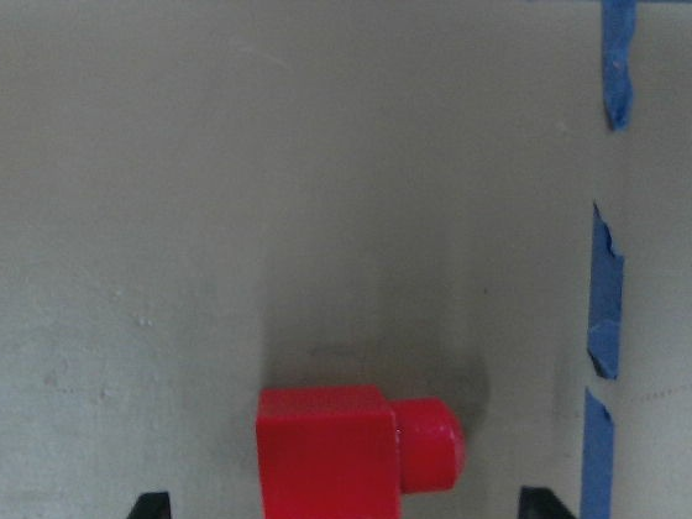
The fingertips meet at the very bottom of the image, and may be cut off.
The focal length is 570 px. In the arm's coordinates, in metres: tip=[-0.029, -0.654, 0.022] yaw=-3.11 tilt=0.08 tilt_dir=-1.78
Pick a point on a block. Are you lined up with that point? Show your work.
Block: at (336, 459)
Spot straight below the gripper: (342, 505)
Gap right in the picture ≈ -0.002 m
Gap up in the picture ≈ 0.016 m
Picture right, in the arm's axes = (cos(yaw), sin(yaw)) = (cos(-3.11), sin(-3.11)) = (-1.000, -0.032)
Picture up, in the arm's axes = (-sin(yaw), cos(yaw)) = (0.032, -1.000)
Move = gap right × picture right + gap up × picture up = -0.002 × (-1.000, -0.032) + 0.016 × (0.032, -1.000) = (0.003, -0.016) m
Target = tip + move = (-0.029, -0.654) + (0.003, -0.016) = (-0.026, -0.670) m
Length of the move = √(0.003² + (-0.016)²) = 0.016 m
Lined up (within 0.02 m)? 0.016 < 0.02, so yes
